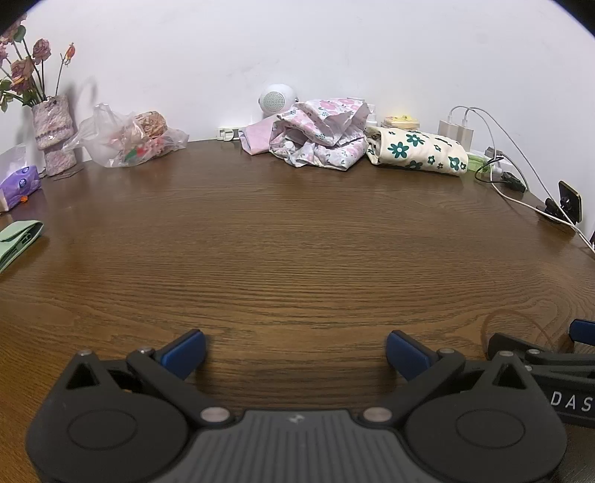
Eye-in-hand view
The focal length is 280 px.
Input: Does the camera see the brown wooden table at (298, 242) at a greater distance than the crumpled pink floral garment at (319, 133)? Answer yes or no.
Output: no
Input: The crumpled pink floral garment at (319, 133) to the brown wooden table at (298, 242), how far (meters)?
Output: 0.227 meters
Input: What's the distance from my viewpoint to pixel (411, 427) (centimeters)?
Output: 5.1 centimeters
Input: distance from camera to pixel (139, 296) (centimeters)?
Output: 18.1 centimeters
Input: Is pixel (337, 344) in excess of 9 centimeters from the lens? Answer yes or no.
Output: yes
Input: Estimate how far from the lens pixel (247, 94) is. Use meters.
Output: 0.553 meters
